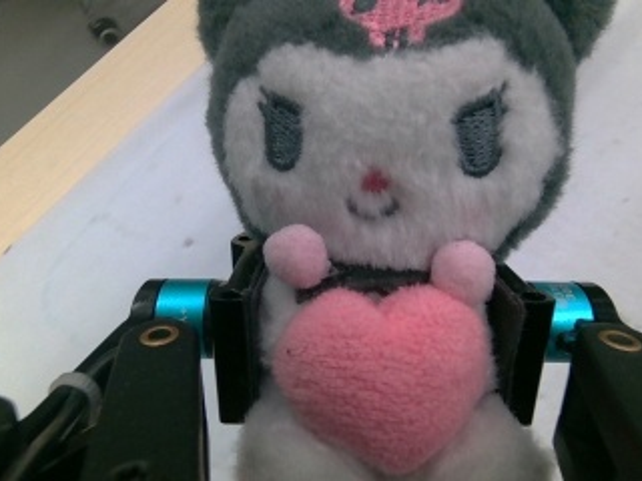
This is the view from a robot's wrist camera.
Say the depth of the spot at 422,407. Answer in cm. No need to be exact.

The camera is 5cm from the spot at 422,407.

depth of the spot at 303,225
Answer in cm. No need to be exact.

Depth: 6cm.

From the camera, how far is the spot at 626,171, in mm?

The spot at 626,171 sits about 304mm away.

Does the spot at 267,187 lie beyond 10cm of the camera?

nope

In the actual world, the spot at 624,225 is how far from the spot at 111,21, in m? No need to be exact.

They're about 1.19m apart.

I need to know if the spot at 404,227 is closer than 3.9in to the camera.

yep

